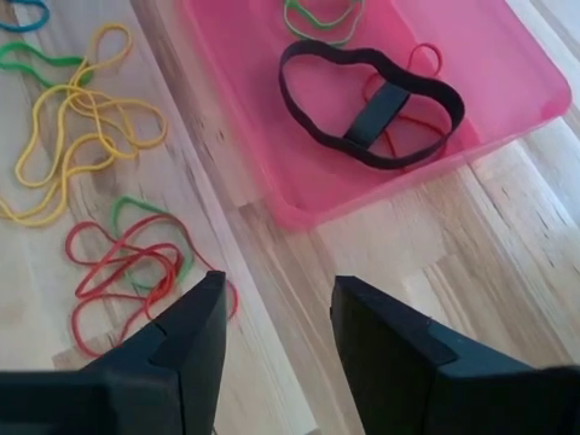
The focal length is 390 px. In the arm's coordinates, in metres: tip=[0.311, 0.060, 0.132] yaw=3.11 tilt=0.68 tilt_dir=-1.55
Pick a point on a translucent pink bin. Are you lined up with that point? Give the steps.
Translucent pink bin: at (500, 71)
Where the gripper would land if it went straight down: (272, 319)
Error right in the picture: about 0.176 m
Error up in the picture: about 0.184 m
Picture right, in the arm's axes = (cos(yaw), sin(yaw)) = (cos(3.11), sin(3.11)) = (-1.000, 0.032)
Picture up, in the arm's axes = (-sin(yaw), cos(yaw)) = (-0.032, -1.000)
Move = error right * picture right + error up * picture up = 0.176 * (-1.000, 0.032) + 0.184 * (-0.032, -1.000) = (-0.182, -0.178) m
Target = tip + move = (0.311, 0.060) + (-0.182, -0.178) = (0.129, -0.118) m
Length of the move = sqrt((-0.182)^2 + (-0.178)^2) = 0.255 m
Lined up (within 0.02 m)? 0.255 >= 0.02, so no
